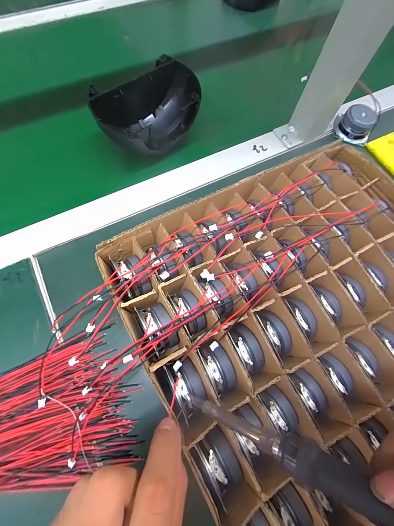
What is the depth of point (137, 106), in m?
0.259
